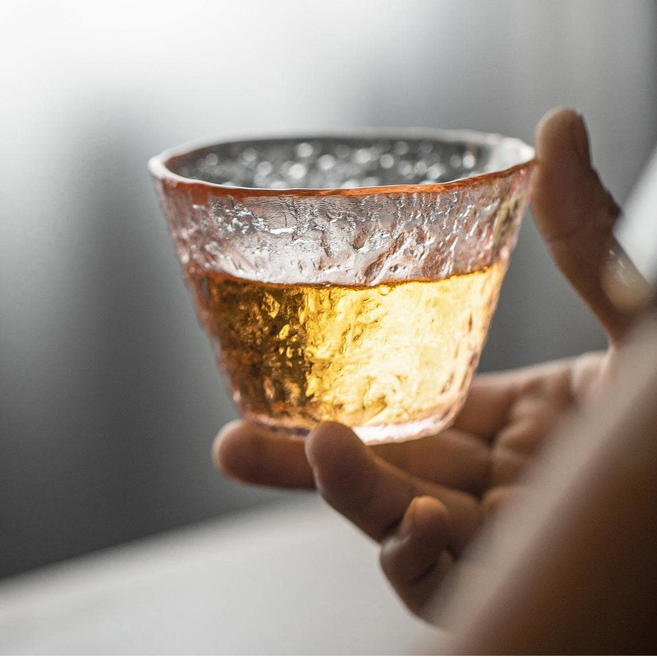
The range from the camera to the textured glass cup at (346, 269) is 24.3 centimeters.
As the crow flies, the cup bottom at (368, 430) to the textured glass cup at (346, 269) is 3.8 centimeters.
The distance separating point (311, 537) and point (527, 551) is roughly 18.7 centimeters.
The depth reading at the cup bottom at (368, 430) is 26.2 centimeters.
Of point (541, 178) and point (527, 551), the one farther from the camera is point (541, 178).
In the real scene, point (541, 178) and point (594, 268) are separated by 2.4 centimeters, point to point.
